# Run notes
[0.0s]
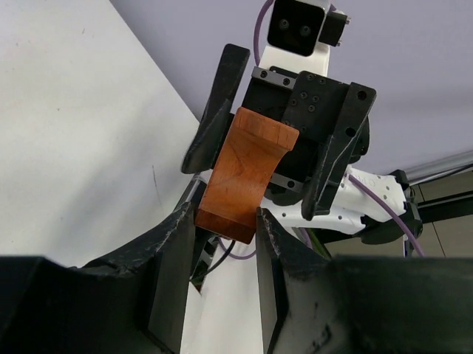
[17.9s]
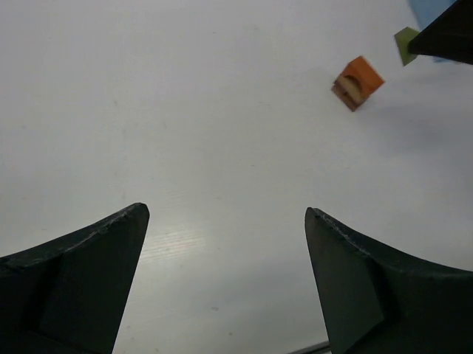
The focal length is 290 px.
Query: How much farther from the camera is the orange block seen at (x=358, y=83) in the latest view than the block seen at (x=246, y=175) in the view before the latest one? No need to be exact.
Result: 13 inches
